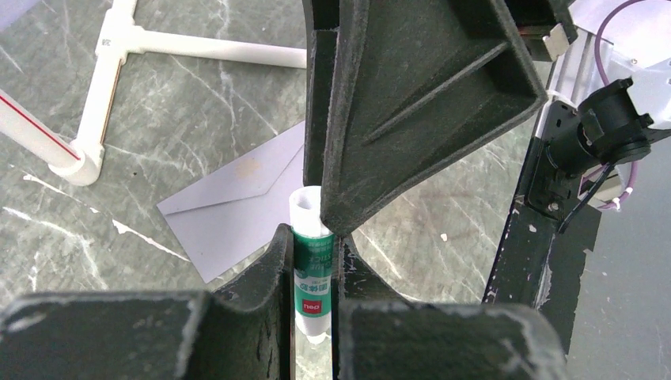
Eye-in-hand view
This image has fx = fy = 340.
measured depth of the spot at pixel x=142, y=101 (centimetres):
43.8
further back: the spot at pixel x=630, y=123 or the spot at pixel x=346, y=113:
spot at pixel x=630, y=123
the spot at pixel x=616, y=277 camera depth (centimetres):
45.9
